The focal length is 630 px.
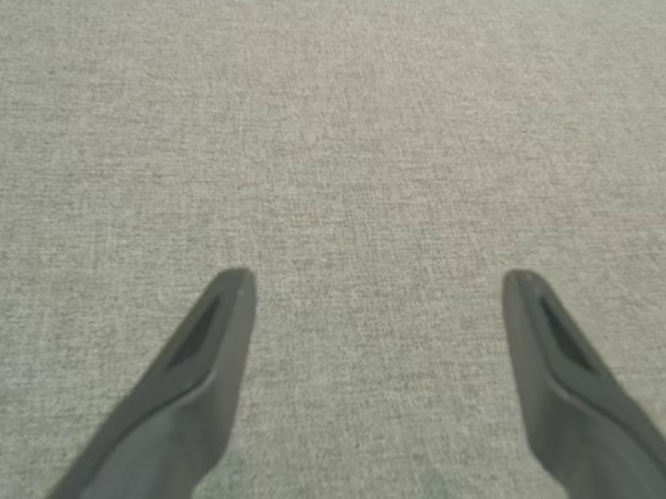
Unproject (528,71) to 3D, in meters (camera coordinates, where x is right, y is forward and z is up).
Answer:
(0.082, 0.257, 0.075)

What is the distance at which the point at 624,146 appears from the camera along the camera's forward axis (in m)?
0.229

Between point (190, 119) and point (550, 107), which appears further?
point (550, 107)

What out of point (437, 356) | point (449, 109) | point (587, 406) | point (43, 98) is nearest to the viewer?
point (587, 406)

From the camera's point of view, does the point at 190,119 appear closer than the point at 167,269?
No

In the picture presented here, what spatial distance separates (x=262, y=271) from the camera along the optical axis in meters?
0.170

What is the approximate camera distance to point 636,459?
0.225 feet

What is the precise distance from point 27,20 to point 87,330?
0.477ft

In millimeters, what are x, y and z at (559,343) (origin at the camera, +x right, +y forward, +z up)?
(32, 87, -13)

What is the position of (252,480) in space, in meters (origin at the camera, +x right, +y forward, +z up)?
(-0.017, 0.135, -0.050)

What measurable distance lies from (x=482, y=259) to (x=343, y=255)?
41 millimetres

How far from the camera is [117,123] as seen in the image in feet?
0.663

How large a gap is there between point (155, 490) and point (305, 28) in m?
0.222

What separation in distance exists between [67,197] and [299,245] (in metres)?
0.067

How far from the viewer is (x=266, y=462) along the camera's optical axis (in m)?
0.138

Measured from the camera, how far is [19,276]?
0.525 ft

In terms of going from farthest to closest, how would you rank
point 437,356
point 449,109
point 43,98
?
point 449,109 > point 43,98 > point 437,356

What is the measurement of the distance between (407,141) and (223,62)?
0.076m

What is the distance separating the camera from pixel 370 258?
17.8 centimetres

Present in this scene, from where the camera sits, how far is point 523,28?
28.8 cm

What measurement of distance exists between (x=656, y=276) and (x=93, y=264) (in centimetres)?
16.4

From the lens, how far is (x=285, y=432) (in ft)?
0.469

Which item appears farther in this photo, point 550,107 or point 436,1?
point 436,1
